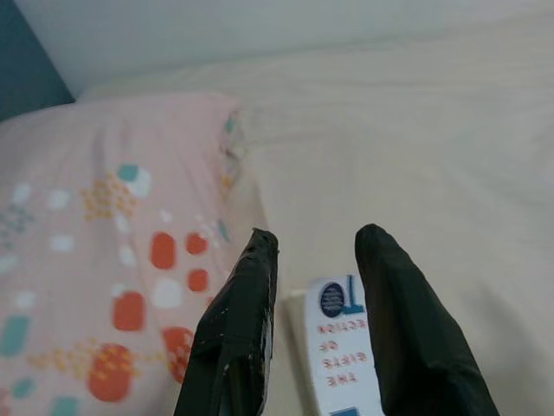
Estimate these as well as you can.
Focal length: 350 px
Estimate how far from the lens the spot at (x=169, y=61) is. (Unit: inches) A rough figure will do.
32 in.

Say the depth of the book near (x=341, y=342). (Unit: inches) A rough figure will do.
13 in.

How far would I have to move to get from the book near (x=341, y=342) to the spot at (x=428, y=235) in a straight line (inches)? A rough figure will do.
7 in.

distance from camera to the spot at (x=428, y=235) (inches)? A rough figure will do.
17 in.

Looking at this photo, would you say the spot at (x=83, y=127) is nearer to the camera than the spot at (x=249, y=219)? Return a boolean.
True

Is the spot at (x=409, y=147) more remote from the camera than the spot at (x=480, y=324)? Return a boolean.
True

Please report the distance between the lens and the spot at (x=318, y=315). (Unit: inches) A rough figure will do.
13 in.

